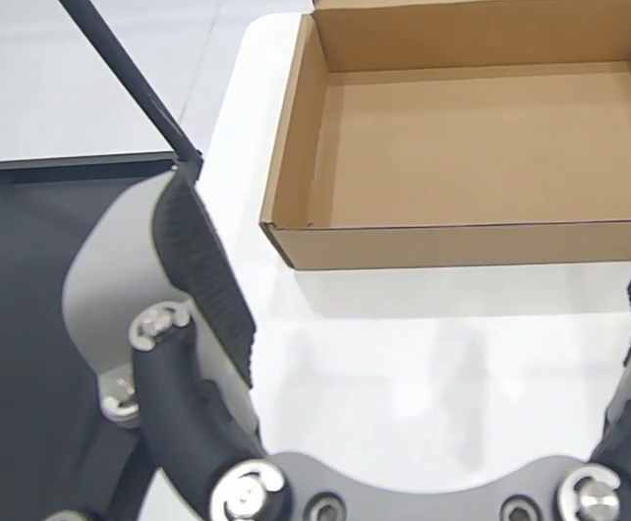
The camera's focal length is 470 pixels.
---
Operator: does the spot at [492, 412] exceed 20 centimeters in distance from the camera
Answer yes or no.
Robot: yes
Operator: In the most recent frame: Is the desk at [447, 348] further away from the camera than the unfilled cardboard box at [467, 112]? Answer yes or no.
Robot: no
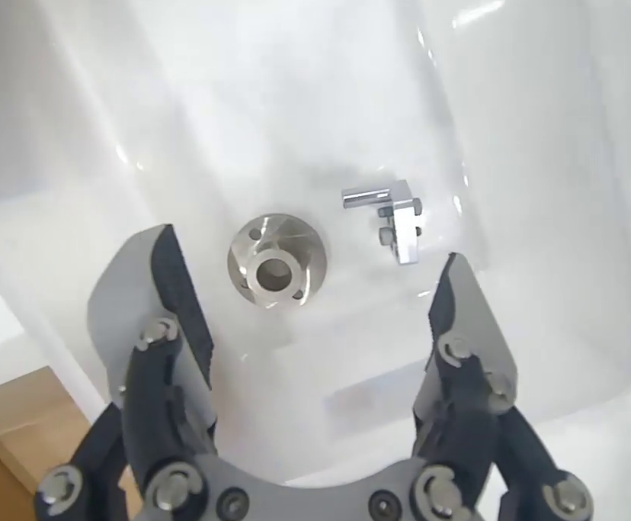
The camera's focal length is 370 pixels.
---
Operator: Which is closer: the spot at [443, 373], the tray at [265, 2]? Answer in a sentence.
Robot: Of the two, the spot at [443, 373] and the tray at [265, 2], the one nearest the camera is the spot at [443, 373].
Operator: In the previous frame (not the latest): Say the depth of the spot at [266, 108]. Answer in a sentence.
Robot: The spot at [266, 108] sits 41.0 centimeters from the camera.
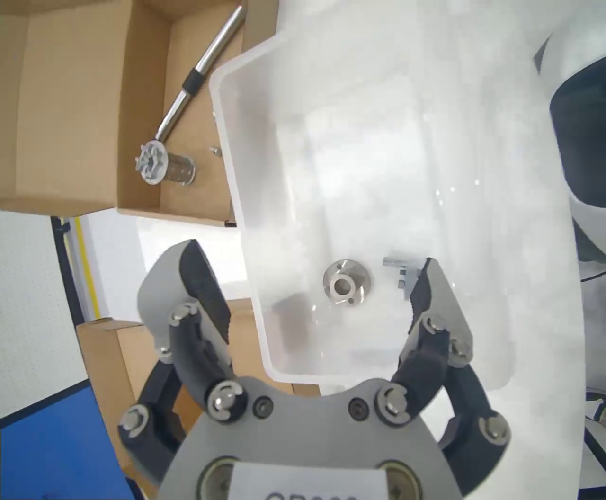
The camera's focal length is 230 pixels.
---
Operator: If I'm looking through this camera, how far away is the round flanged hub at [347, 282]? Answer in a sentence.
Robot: In camera coordinates, the round flanged hub at [347, 282] has a depth of 25.7 centimeters.
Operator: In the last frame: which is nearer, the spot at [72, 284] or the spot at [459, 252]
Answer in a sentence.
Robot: Depth-wise, of the spot at [72, 284] and the spot at [459, 252], the nearer is the spot at [459, 252].
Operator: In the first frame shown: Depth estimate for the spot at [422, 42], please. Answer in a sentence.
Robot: The image puts the spot at [422, 42] at a depth of 36.8 centimeters.
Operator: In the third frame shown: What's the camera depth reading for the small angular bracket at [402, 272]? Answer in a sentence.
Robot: The small angular bracket at [402, 272] is at a depth of 23.7 centimeters.
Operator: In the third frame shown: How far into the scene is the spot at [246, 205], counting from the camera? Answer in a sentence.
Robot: Measured from the camera, the spot at [246, 205] is 22.9 centimeters away.
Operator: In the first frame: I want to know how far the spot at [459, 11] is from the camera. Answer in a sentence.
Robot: The distance from the camera to the spot at [459, 11] comes out to 34.3 centimeters.
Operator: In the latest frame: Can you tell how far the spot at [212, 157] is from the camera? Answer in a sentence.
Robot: The depth of the spot at [212, 157] is 31.7 centimeters.
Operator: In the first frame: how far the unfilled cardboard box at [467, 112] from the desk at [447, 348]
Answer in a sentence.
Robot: The distance from the unfilled cardboard box at [467, 112] to the desk at [447, 348] is 19.8 centimeters.
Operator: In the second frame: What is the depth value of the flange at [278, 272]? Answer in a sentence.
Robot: The flange at [278, 272] has a depth from the camera of 20.4 centimeters.
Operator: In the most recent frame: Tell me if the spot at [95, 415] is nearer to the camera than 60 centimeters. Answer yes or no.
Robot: no
